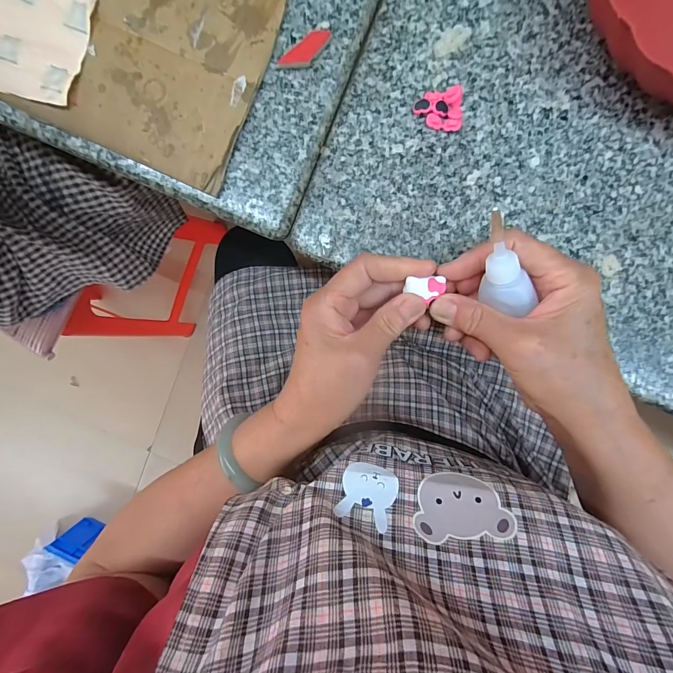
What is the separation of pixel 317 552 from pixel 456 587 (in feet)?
0.219

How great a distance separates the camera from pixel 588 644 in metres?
0.143

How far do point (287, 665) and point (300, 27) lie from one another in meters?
0.355

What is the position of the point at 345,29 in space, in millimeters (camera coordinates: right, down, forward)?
(6, -212, 238)

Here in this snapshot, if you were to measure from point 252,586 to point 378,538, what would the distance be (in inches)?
2.52

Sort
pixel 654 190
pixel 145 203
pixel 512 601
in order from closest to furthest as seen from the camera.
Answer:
pixel 512 601 < pixel 654 190 < pixel 145 203

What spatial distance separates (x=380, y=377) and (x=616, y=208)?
25.2 centimetres

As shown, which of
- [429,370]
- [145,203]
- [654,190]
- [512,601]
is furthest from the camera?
[145,203]

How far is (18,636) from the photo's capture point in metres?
0.176

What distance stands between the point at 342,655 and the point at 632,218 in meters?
0.308

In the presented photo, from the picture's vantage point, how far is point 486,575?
16.5cm

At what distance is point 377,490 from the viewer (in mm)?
197

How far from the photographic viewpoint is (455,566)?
0.551 ft

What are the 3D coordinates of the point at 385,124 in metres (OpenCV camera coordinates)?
(0.035, -0.152, 0.247)

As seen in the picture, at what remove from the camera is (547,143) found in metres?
0.239

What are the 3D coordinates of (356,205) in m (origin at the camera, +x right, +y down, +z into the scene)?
(0.015, -0.097, 0.255)

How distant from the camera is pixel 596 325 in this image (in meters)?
0.180

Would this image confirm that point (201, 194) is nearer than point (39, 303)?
Yes

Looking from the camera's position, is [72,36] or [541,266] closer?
[541,266]

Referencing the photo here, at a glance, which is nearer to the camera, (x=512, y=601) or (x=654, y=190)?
(x=512, y=601)

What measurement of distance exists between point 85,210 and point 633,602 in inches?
24.33

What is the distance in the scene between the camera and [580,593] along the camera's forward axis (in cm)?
15.8

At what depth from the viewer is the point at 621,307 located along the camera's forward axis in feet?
0.813
